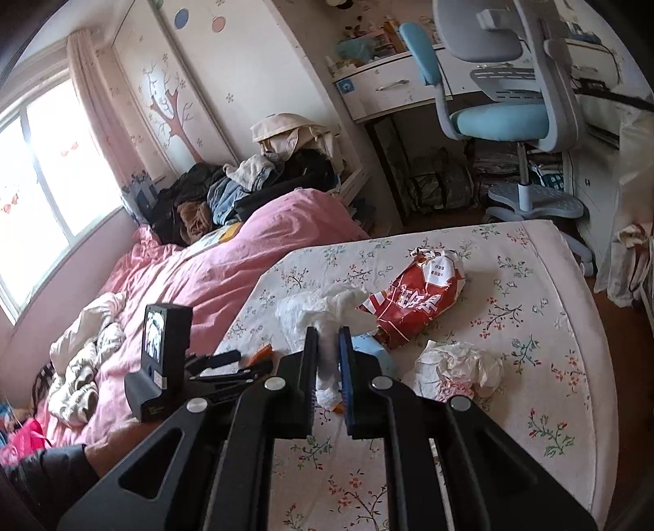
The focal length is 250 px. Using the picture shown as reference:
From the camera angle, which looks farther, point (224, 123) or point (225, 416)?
point (224, 123)

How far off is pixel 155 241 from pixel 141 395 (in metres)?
1.17

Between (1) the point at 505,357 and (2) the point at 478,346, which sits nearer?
(1) the point at 505,357

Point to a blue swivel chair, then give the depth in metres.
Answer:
(502, 119), 0.365 metres

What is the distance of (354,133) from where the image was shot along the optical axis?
34.70 inches

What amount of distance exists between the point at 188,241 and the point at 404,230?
105.2 cm

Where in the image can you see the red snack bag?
[416, 302]

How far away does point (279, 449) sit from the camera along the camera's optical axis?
20.0cm

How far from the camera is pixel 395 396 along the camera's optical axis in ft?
0.21

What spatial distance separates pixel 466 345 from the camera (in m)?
0.21

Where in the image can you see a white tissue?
(323, 306)

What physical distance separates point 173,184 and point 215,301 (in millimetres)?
1412

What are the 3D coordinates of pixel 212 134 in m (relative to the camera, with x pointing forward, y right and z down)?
(1.095, -0.618, -0.749)

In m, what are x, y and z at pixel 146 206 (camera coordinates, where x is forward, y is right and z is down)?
(1.177, -1.084, -0.402)

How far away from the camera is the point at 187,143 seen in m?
1.20

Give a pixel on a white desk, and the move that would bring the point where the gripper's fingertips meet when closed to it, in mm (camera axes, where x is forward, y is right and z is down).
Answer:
(387, 90), offset (587, 217, -702)

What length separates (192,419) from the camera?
5.3 centimetres

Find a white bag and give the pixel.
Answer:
(629,266)

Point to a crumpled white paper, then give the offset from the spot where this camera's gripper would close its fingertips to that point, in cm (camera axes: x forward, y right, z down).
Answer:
(458, 364), offset (3.7, 10.0, 3.3)

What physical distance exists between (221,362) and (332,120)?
3.017ft

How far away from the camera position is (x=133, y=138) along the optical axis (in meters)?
1.13

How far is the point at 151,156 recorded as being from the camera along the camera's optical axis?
127.0 centimetres

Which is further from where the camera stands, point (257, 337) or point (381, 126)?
point (381, 126)
